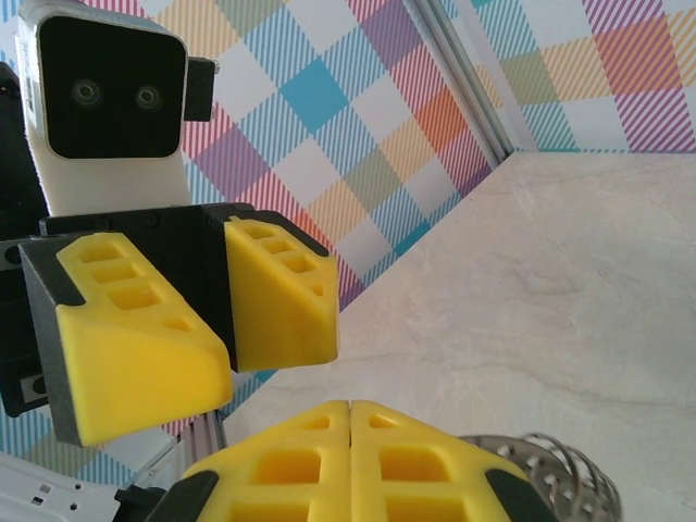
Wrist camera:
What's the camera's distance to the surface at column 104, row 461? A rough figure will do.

70 centimetres.

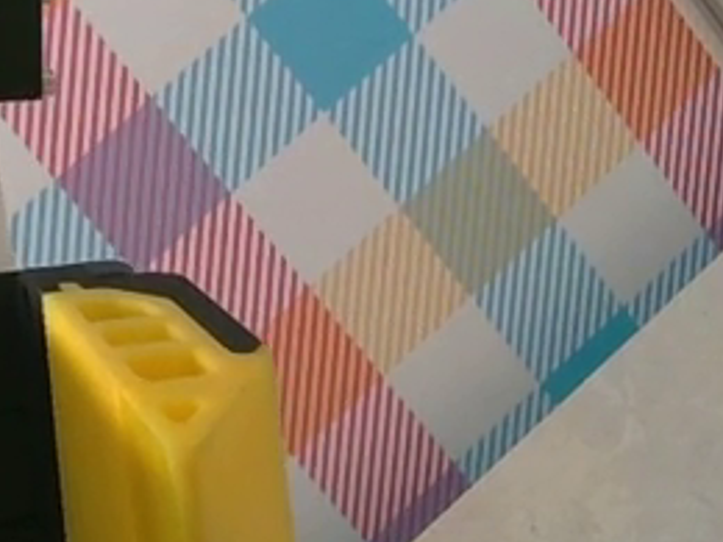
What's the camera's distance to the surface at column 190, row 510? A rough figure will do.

12 centimetres.

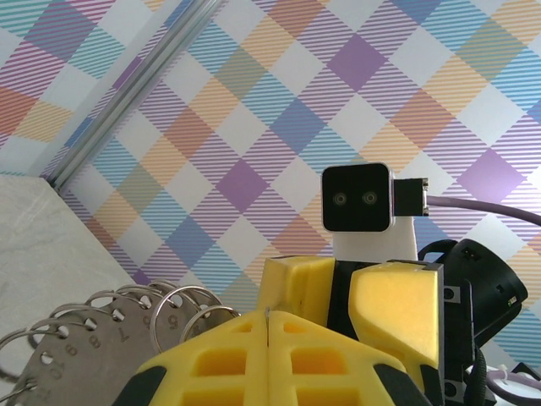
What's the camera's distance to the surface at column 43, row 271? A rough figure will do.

53 centimetres.

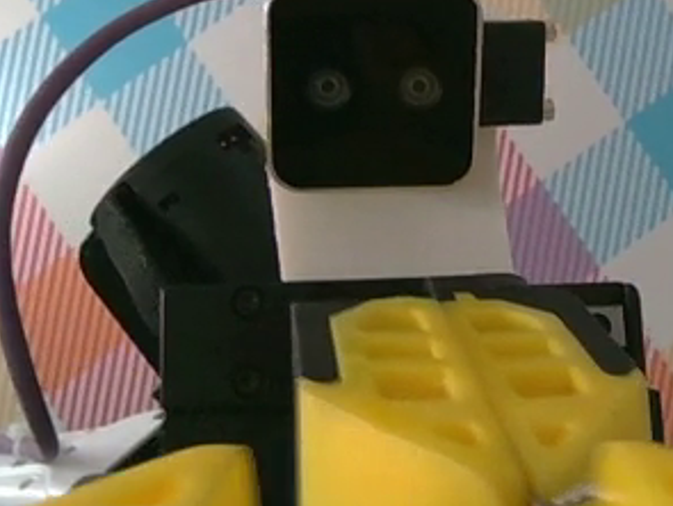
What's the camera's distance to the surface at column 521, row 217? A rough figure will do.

74 centimetres.

